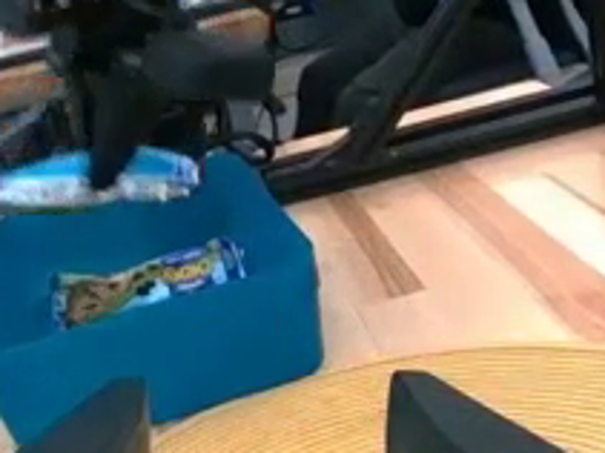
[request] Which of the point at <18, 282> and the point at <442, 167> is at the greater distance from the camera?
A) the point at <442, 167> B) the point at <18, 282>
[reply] A)
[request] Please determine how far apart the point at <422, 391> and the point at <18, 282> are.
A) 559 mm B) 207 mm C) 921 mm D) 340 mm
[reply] A)
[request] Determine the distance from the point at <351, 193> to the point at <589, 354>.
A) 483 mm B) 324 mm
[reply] B)
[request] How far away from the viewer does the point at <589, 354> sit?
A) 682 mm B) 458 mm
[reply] B)
